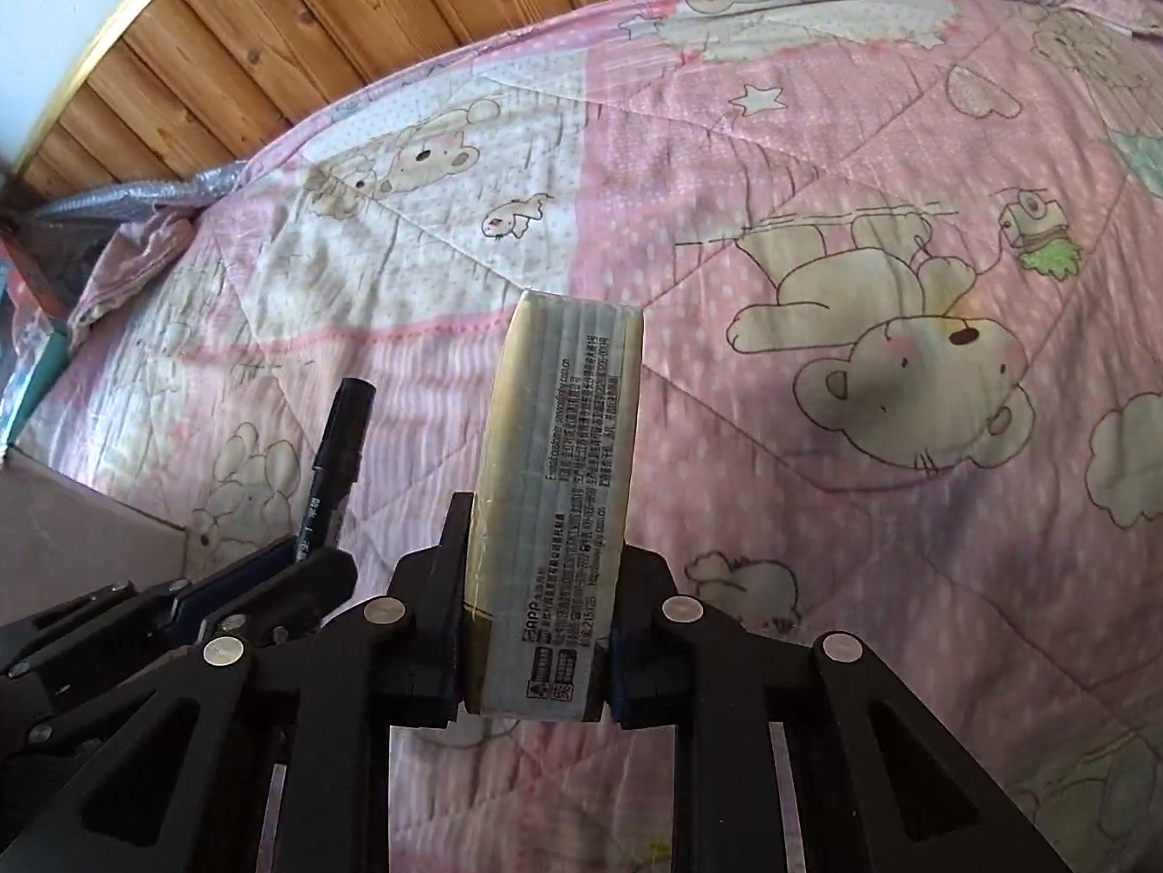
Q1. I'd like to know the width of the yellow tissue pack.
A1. About 0.025 m

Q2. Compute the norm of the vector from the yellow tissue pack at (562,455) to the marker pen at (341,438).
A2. About 0.105 m

